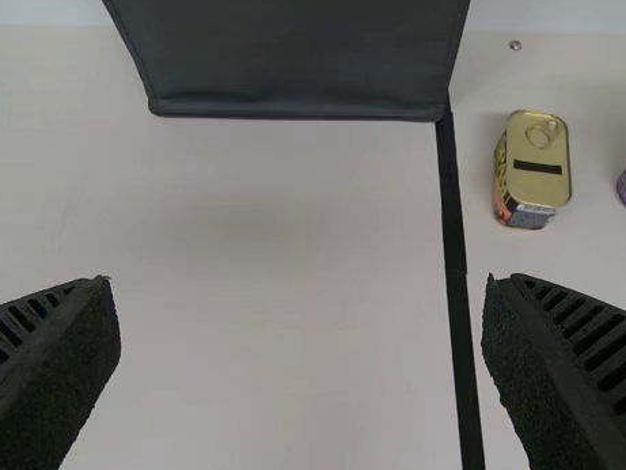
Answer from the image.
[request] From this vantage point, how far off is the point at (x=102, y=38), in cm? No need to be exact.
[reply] 60 centimetres.
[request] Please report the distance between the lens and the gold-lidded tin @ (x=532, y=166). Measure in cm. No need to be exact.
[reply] 46 centimetres.
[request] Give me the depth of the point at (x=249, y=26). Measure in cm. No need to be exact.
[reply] 45 centimetres.
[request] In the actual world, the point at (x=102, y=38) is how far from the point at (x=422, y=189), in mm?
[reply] 389 millimetres.
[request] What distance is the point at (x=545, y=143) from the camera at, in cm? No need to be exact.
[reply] 47 centimetres.
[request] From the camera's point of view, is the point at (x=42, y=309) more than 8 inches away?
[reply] No.
